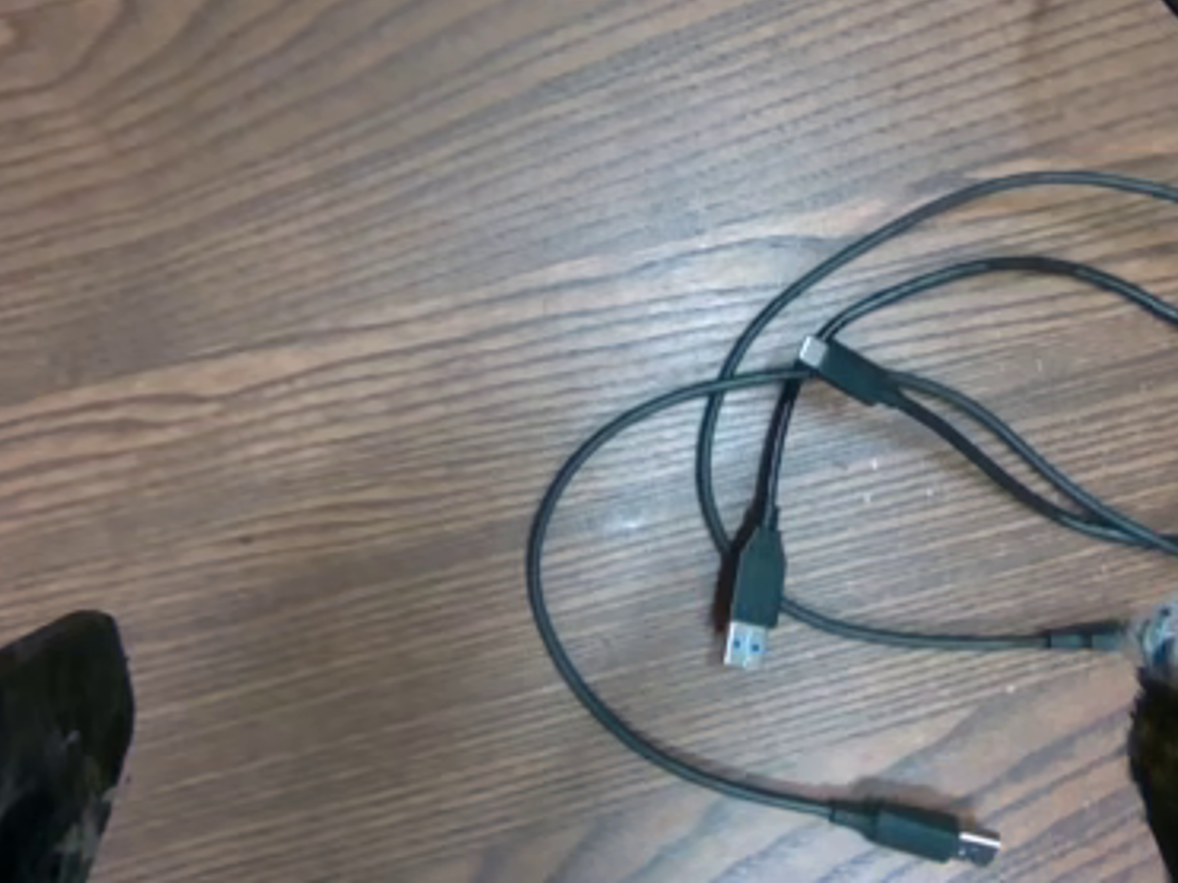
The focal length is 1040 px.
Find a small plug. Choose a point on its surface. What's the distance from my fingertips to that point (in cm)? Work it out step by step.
Where the fingertips would meet: at (637, 678), depth ≈ 9.5 cm
Small plug: at (760, 560), depth ≈ 30.6 cm
Ahead = object depth − fingertip depth = 30.6 − 9.5 = 21.1 cm
Right of the fingertips ≈ 3.4 cm
Down from the fingertips ≈ 3.9 cm
Total distance = √(ahead² + right² + down²) = √(21.1² + 3.4² + 3.9²) = 21.7 cm
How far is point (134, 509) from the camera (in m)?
0.308
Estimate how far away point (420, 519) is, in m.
0.314
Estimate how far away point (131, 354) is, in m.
0.315
